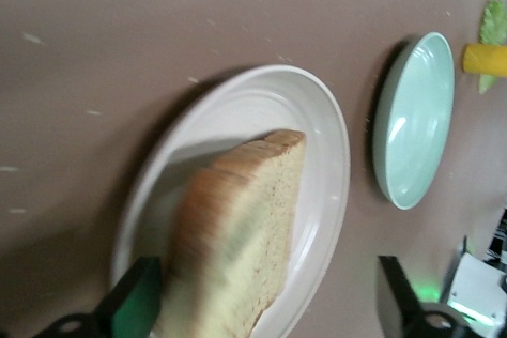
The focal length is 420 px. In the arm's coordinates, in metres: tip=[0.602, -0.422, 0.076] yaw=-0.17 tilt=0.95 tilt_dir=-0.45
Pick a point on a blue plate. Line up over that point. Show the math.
Blue plate: at (416, 97)
Spot straight below the gripper: (228, 248)
Offset right in the picture ~ 0.347 m
Offset up in the picture ~ -0.026 m, ignoring height (the point only appears above the landing spot because of the viewpoint)
Picture right, in the arm's axes = (cos(yaw), sin(yaw)) = (cos(-0.17), sin(-0.17)) = (0.986, -0.169)
Picture up, in the arm's axes = (-sin(yaw), cos(yaw)) = (0.169, 0.986)
Move = offset right * picture right + offset up * picture up = 0.347 * (0.986, -0.169) + (-0.026) * (0.169, 0.986) = (0.338, -0.084) m
Goal = tip + move = (0.602, -0.422) + (0.338, -0.084) = (0.940, -0.506) m
Length of the move = sqrt(0.338**2 + (-0.084)**2) = 0.348 m
Lined up to begin with (within 0.02 m)? 0.348 >= 0.02, so no
